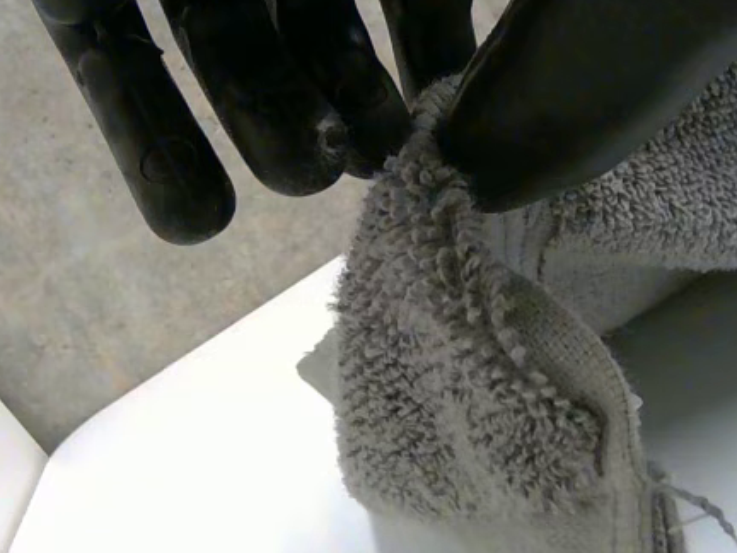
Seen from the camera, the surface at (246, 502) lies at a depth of 361 millimeters.
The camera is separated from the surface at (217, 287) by 634 millimeters.
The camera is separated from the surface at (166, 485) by 428 millimeters.
